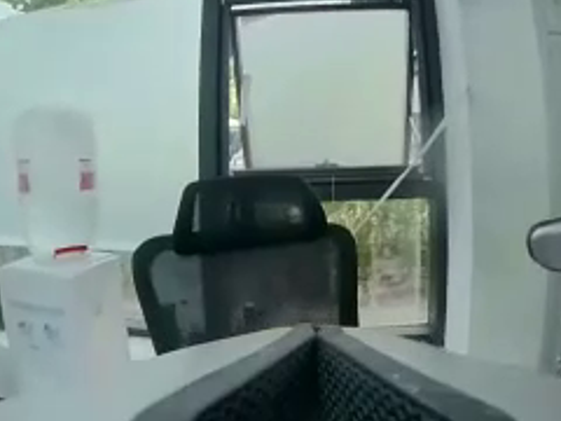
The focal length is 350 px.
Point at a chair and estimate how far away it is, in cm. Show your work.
Position in the image: (246, 258)
Edge pixels: (135, 272), (355, 240)
Span in the image = √((355 - 135)² + (272 - 240)²) = 222 px
True span ≈ 50.9 cm
Distance = focal length · true span / span in the image = 350 · 50.9 / 222 = 80.2 cm
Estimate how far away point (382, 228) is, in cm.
144.3
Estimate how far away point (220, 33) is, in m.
1.385
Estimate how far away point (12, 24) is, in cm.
156.7
